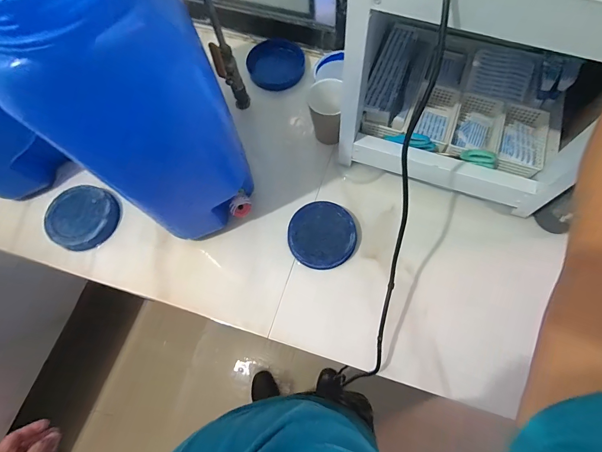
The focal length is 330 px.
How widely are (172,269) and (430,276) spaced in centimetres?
46.6

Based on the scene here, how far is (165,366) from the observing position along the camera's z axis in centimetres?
151.9

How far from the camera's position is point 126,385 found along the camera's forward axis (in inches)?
56.36

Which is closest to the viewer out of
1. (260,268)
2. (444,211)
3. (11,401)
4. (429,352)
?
(429,352)

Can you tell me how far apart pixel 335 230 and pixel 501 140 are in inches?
12.66

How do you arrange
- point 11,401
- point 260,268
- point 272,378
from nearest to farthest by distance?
point 260,268
point 11,401
point 272,378

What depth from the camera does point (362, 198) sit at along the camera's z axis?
2.028 ft

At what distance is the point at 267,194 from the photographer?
75.5cm

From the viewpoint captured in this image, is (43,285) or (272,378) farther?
(272,378)

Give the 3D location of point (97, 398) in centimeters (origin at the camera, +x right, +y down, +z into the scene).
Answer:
(-82.4, 70.3, 136.5)

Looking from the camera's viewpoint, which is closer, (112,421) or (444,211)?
(444,211)

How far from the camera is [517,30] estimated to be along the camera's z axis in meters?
0.327

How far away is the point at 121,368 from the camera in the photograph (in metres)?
1.428

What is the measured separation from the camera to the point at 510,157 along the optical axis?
1.736ft

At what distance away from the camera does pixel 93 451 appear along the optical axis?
1.326 m

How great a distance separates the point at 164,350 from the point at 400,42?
152.9cm

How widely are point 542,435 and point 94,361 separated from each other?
160.5 centimetres

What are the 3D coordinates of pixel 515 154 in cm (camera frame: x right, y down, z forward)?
(36.2, -11.9, 53.0)

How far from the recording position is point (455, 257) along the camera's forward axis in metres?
0.543

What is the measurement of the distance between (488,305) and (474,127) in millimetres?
313

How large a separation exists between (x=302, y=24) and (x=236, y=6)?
13.9 cm

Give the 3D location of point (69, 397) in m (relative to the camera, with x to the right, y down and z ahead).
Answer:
(-0.889, 0.666, 1.303)

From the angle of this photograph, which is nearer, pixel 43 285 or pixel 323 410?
pixel 323 410
